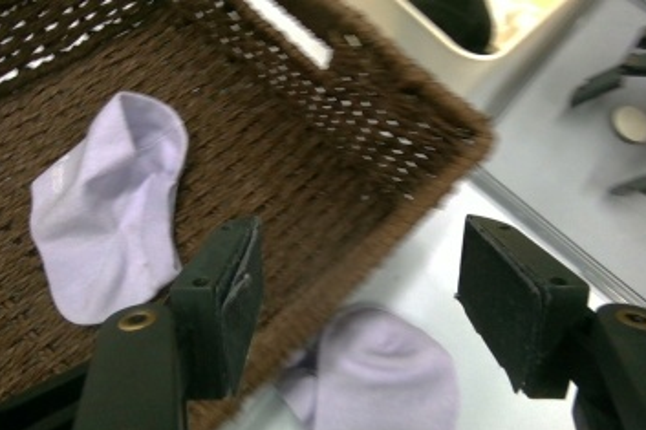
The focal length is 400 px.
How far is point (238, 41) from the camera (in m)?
0.268
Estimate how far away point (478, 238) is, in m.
0.093
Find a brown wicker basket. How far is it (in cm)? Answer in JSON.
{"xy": [333, 149], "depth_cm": 28.1}
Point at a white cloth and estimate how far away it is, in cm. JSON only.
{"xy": [105, 193], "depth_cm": 23.4}
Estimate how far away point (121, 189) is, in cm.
24.3
